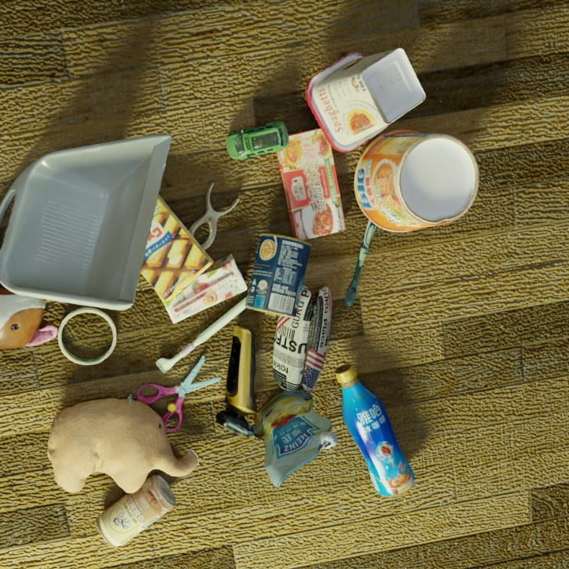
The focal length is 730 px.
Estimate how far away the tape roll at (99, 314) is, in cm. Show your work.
Opposite edges: (56, 336), (117, 336)
Physical size parallel to the image plane: about 9.0 cm
Size in pixels = 117 - 56 = 61 px
Depth = focal length * physical size / size in pixels = 730 * 9.0 / 61 = 107.7 cm
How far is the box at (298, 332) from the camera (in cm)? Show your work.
Opposite edges: (322, 286), (304, 390)
Physical size parallel to the image plane: about 15.7 cm
Size in pixels = sqrt((322 - 304)^2 + (390 - 286)^2) = 106 px
Depth = focal length * physical size / size in pixels = 730 * 15.7 / 106 = 108.1 cm
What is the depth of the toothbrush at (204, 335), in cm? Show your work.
Opposite edges: (158, 368), (246, 305)
Physical size parallel to the image plane: about 16.2 cm
Size in pixels = sqrt((246 - 158)^2 + (368 - 305)^2) = 108 px
Depth = focal length * physical size / size in pixels = 730 * 16.2 / 108 = 109.5 cm
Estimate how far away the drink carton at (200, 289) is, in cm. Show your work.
Opposite edges: (165, 309), (241, 272)
Physical size parallel to the image plane: about 12.2 cm
Size in pixels = sqrt((241 - 165)^2 + (309 - 272)^2) = 85 px
Depth = focal length * physical size / size in pixels = 730 * 12.2 / 85 = 104.8 cm
